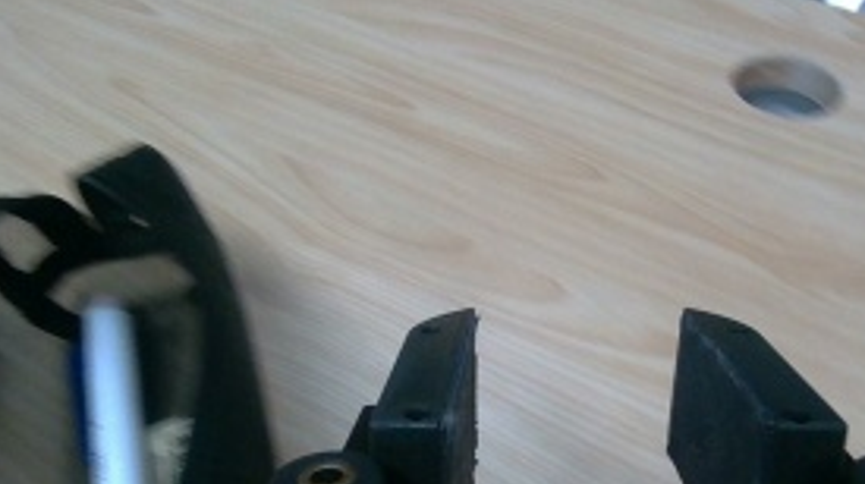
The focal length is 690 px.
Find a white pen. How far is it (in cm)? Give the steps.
Position in the image: (121, 435)
Opposite edges: (87, 450), (143, 445)
Size in pixels = √((143 − 87)² + (450 − 445)²) = 56 px
Actual size ≈ 1.6 cm
Depth = focal length × actual size / size in pixels = 690 × 1.6 / 56 = 19.7 cm
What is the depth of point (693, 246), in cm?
25.7
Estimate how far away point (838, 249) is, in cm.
25.4
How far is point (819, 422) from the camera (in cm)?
7.3
